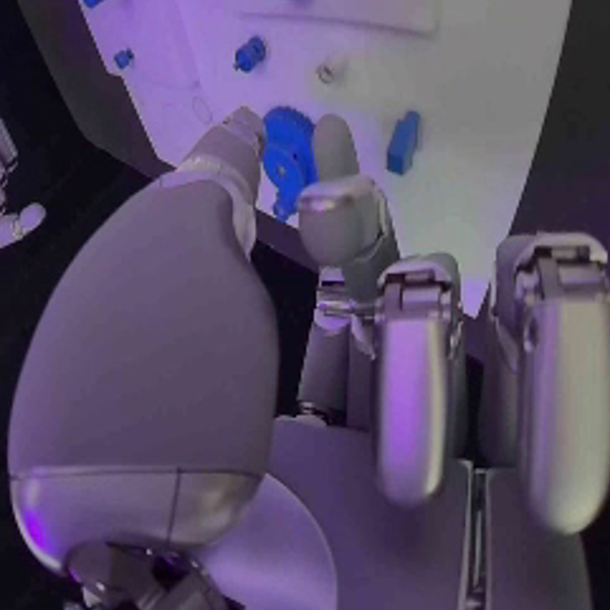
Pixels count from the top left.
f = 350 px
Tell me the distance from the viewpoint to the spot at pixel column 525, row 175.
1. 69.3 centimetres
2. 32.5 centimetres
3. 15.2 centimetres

3

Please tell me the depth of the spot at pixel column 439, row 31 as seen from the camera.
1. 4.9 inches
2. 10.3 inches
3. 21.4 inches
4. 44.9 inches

1

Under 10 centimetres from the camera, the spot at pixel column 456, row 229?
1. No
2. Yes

1

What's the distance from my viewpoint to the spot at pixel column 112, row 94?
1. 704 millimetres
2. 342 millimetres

2

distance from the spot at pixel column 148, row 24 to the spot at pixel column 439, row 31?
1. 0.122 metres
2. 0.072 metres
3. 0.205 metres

3

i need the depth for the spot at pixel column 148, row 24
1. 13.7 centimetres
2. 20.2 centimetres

2

